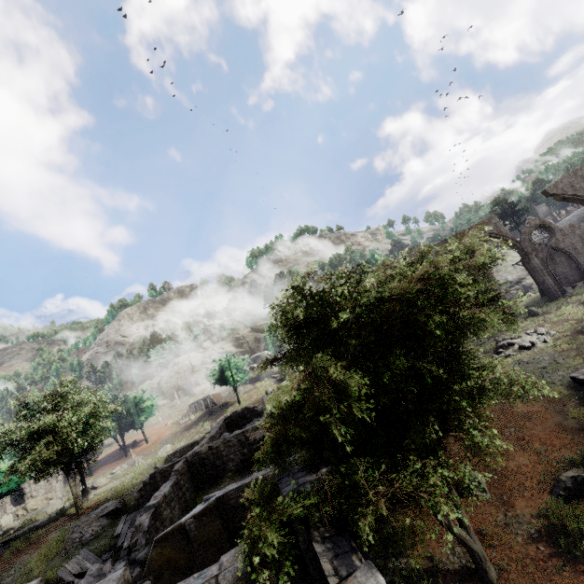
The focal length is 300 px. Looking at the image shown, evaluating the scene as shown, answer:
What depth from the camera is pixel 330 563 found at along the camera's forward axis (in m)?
5.63

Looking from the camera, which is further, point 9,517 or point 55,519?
point 9,517

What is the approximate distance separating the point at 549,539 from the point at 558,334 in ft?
53.1

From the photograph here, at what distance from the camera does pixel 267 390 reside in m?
48.5

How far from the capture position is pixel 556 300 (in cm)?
2651

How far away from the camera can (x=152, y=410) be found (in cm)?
5640

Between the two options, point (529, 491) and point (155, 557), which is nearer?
point (529, 491)

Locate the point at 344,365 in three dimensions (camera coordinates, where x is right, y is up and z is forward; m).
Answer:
(1.14, -1.61, 6.53)

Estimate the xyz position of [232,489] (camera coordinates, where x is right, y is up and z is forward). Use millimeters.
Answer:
(-2409, -7979, 12061)

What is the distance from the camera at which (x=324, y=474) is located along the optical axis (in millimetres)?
6801

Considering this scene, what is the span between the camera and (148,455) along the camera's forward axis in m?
48.6

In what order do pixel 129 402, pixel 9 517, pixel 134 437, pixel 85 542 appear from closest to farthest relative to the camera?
1. pixel 85 542
2. pixel 9 517
3. pixel 129 402
4. pixel 134 437

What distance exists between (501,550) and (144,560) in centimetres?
1461

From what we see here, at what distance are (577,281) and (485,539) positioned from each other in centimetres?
2840

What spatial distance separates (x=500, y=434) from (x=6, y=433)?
3312cm

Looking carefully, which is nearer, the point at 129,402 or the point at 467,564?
the point at 467,564

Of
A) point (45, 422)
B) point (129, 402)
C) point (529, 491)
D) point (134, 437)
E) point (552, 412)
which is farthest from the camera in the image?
point (134, 437)

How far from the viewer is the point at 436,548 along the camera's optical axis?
10.2 m

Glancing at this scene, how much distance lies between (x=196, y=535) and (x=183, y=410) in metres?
63.9

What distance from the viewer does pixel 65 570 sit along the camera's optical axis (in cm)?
1666

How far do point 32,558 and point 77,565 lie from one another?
24.6 feet

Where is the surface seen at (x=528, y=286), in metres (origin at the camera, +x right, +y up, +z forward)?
(30.52, 0.62, 38.73)

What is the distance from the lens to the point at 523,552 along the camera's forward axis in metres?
8.91
